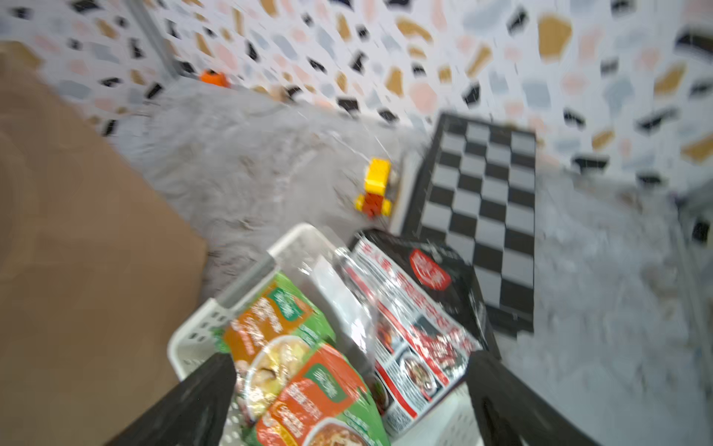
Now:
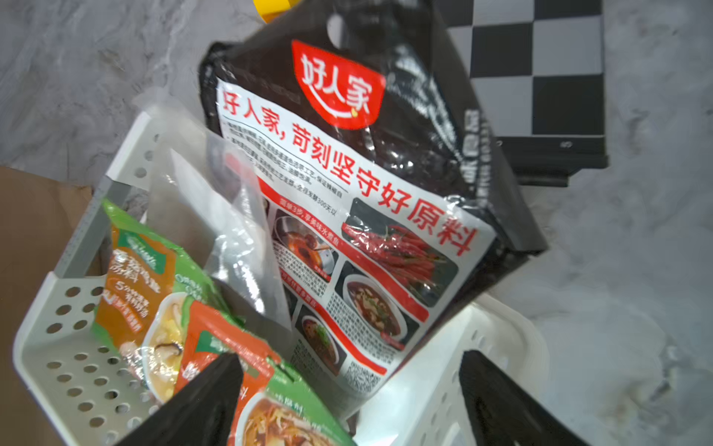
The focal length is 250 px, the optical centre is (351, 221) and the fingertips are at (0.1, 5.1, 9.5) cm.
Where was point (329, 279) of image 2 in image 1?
[393, 352]
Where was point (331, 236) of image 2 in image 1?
[401, 329]
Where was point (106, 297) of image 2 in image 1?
[234, 324]
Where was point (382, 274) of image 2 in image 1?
[427, 356]
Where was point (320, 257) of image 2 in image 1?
[391, 339]
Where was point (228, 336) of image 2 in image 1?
[340, 372]
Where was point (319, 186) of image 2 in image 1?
[402, 303]
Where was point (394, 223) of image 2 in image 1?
[439, 333]
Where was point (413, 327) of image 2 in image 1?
[439, 388]
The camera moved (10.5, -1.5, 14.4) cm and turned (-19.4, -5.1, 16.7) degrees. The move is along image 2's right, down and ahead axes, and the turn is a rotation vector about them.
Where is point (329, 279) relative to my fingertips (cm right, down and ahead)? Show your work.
Match in image 1: (393, 352)
Lens distortion: small
With the camera's turn undone = (393, 352) rotated by (19.4, 5.1, -16.7) degrees = (433, 241)
Shift in x = 433 - 329 = 104 px
Pixels from centre = 433 - 351 = 82 px
Depth = (focal length × move right - pixels from centre × move ahead) / shift = (250 × 10.5 - 82 × 14.4) / 104 = (2625 - 1180.8) / 104 = 1444.2 / 104 = 13.9 cm
Right of the camera ≈ -1.2 cm
Down from the camera ≈ 3.0 cm
Offset = (right, down, depth) - fingertips = (-1.2, 3.0, 13.9) - (0.1, 5.1, 9.5) = (-1.3, -2.1, 4.4) cm
Between the fingers? no
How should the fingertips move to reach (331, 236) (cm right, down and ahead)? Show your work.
Match in image 1: (401, 329)
Lens distortion: small
With the camera's turn undone = (401, 329) rotated by (19.4, 5.1, -16.7) degrees = (436, 220)
Shift in x = 436 - 331 = 105 px
Pixels from centre = 436 - 351 = 85 px
Depth = (focal length × move right - pixels from centre × move ahead) / shift = (250 × 10.5 - 85 × 14.4) / 105 = (2625 - 1224) / 105 = 1401 / 105 = 13.3 cm
Right of the camera = (x - centre x) × depth / focal length = (331 - 351) × 13.3 / 250 = -1.1 cm
Down from the camera = (y - centre y) × depth / focal length = (236 - 221) × 13.3 / 250 = 0.8 cm
Offset = (right, down, depth) - fingertips = (-1.1, 0.8, 13.3) - (0.1, 5.1, 9.5) = (-1.2, -4.3, 3.8) cm
Between the fingers? no
